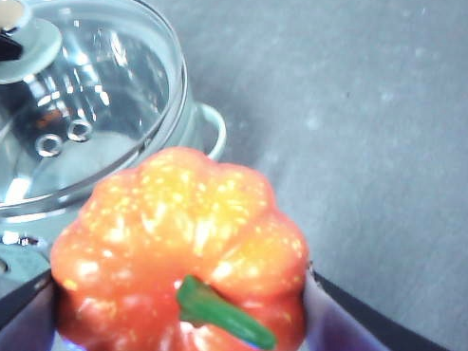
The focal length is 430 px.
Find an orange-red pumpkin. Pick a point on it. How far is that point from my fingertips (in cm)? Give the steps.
Where the fingertips would meet: at (179, 279), depth: about 13.4 cm
Orange-red pumpkin: at (183, 273), depth: about 10.8 cm
Ahead = object depth - fingertip depth = 10.8 - 13.4 = -2.6 cm
Right of the fingertips: about 0.1 cm
Down from the fingertips: about -0.7 cm
Distance = sqrt(ahead^2 + right^2 + down^2) = sqrt((-2.6)^2 + 0.1^2 + (-0.7)^2) = 2.7 cm
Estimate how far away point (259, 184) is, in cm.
12.0
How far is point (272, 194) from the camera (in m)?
0.123
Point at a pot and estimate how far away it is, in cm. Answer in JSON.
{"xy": [12, 228], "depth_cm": 30.0}
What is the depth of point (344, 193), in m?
0.424
